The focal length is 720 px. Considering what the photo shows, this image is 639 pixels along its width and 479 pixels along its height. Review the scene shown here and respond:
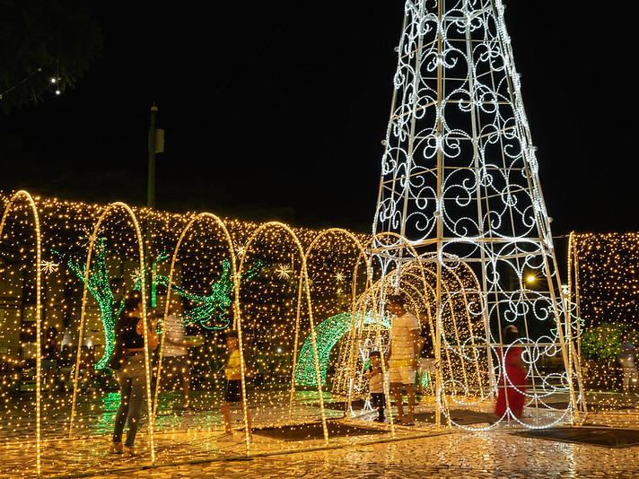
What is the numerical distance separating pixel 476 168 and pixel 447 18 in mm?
2173

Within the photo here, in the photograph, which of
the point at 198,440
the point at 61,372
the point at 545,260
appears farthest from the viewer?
the point at 61,372

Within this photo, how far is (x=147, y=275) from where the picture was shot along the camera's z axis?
41.9 feet

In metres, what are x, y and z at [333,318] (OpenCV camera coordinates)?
(0.29, 1.63, 14.86)

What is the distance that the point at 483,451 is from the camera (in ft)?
23.6

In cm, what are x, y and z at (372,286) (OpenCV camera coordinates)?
(66, 60, 915)

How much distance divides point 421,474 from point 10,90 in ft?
28.6

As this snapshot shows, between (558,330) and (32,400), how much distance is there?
32.9 feet

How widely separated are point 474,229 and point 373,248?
4044mm

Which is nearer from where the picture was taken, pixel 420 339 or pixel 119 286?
pixel 420 339

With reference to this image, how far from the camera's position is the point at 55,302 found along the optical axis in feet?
75.6

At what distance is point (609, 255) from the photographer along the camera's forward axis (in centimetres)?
1510

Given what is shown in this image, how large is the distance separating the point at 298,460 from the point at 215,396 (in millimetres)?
8245

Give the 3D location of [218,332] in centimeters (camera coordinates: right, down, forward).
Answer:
(-260, 239, 1866)

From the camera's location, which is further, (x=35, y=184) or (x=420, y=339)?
(x=35, y=184)

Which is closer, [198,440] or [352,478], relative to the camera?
[352,478]

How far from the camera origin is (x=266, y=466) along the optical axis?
251 inches

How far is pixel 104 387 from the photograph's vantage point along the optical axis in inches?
632

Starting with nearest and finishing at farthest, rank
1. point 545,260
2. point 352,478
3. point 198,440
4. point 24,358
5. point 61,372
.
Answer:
point 352,478
point 198,440
point 545,260
point 61,372
point 24,358

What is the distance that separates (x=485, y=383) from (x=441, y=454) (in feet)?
32.3

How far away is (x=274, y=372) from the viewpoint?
18675mm

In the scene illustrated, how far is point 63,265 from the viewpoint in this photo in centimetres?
2290

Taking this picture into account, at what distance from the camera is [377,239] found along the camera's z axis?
1074cm
